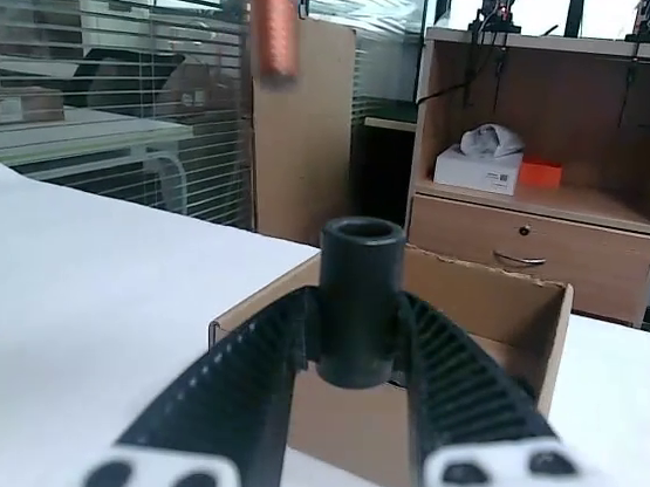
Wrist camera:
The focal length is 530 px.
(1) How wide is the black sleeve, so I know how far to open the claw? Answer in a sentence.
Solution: The black sleeve measures 18 mm across.
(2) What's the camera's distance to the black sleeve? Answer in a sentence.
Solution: Relative to the camera, the black sleeve sits at a depth of 117 mm.
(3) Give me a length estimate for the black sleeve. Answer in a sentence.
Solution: Physically, the black sleeve is about 41 mm in length.
